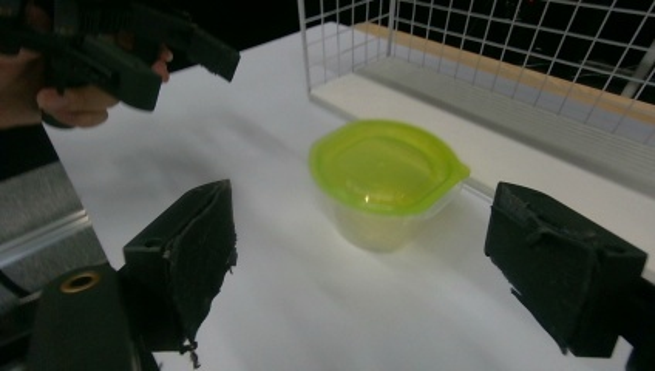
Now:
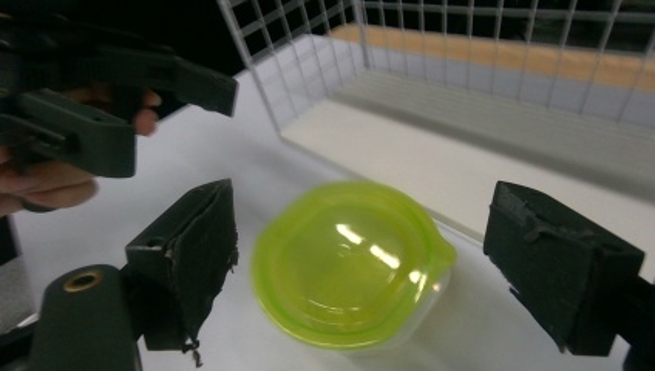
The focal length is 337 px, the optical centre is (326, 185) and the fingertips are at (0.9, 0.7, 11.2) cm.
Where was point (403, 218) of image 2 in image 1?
[430, 151]
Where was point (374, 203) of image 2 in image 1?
[407, 138]
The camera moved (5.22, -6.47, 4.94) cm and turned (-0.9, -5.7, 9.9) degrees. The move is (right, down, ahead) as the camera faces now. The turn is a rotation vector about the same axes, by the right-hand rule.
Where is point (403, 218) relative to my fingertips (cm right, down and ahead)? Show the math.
In image 1: (430, 151)
Lens distortion: small
With the camera's turn undone = (430, 151) rotated by (0.9, 5.7, -9.9) degrees = (460, 123)
Disparity in y = 123 − 218 = -95 px
Pixels from centre = 123 − 185 = -62 px
Depth = (focal length × move down − pixels from centre × move ahead) ÷ disparity = (337 × (-6.47) − (-62) × 4.94) ÷ (-95) = (-2180.39 − (-306.28)) ÷ (-95) = -1874.11 ÷ (-95) = 19.7 cm
Right of the camera = (x − centre x) × depth ÷ focal length = (403 − 326) × 19.7 ÷ 337 = 4.5 cm
Down from the camera = (y − centre y) × depth ÷ focal length = (218 − 185) × 19.7 ÷ 337 = 1.9 cm
Offset = (right, down, depth) − fingertips = (4.5, 1.9, 19.7) − (0.9, 0.7, 11.2) = (3.6, 1.2, 8.5) cm
Between the fingers? no
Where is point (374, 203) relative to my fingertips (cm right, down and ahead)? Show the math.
In image 1: (407, 138)
Lens distortion: small
With the camera's turn undone = (407, 138) rotated by (0.9, 5.7, -9.9) degrees = (433, 115)
Disparity in y = 115 − 203 = -88 px
Pixels from centre = 115 − 185 = -70 px
Depth = (focal length × move down − pixels from centre × move ahead) ÷ disparity = (337 × (-6.47) − (-70) × 4.94) ÷ (-88) = (-2180.39 − (-345.8)) ÷ (-88) = -1834.59 ÷ (-88) = 20.8 cm
Right of the camera = (x − centre x) × depth ÷ focal length = (374 − 326) × 20.8 ÷ 337 = 3.0 cm
Down from the camera = (y − centre y) × depth ÷ focal length = (203 − 185) × 20.8 ÷ 337 = 1.1 cm
Offset = (right, down, depth) − fingertips = (3.0, 1.1, 20.8) − (0.9, 0.7, 11.2) = (2.1, 0.4, 9.6) cm
Between the fingers? no
